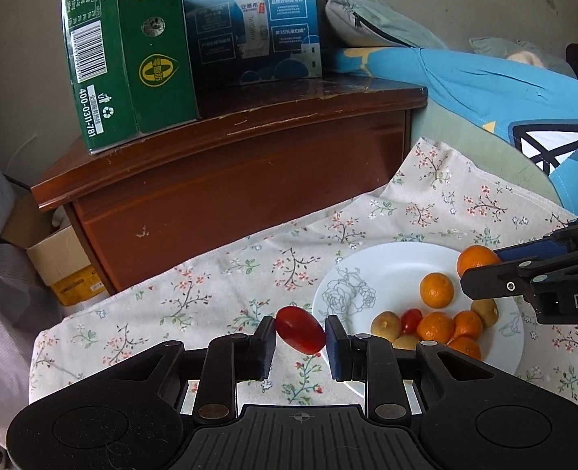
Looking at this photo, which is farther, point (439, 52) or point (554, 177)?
point (439, 52)

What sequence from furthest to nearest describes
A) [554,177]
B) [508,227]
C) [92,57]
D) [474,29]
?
[474,29] > [508,227] > [554,177] > [92,57]

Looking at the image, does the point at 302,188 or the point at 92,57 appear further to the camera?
the point at 302,188

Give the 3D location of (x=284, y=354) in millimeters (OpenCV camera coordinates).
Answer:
(-4, 103, 246)

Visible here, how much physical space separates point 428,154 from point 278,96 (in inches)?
8.04

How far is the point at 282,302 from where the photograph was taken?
295mm

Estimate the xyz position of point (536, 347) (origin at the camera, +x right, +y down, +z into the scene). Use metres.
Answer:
(0.235, 0.104, 0.201)

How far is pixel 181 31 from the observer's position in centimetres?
21.1

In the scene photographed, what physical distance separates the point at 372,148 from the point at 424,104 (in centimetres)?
10.8

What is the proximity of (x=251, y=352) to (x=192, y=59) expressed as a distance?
0.538m

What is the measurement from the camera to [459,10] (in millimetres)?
716

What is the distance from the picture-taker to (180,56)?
0.732ft

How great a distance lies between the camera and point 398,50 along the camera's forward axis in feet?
1.278

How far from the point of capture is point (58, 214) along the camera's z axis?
1.624 feet

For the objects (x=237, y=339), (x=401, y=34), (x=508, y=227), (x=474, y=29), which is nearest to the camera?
(x=237, y=339)

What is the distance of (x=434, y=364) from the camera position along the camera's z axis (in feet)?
0.251

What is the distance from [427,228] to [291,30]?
15.66 inches

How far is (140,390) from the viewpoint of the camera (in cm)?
6.2

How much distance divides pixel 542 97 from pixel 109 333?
1.747 feet

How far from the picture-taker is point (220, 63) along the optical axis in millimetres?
475

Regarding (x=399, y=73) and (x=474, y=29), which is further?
(x=474, y=29)

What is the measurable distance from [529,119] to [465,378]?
320 millimetres

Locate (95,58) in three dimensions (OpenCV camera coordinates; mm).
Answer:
(-170, -156, 191)
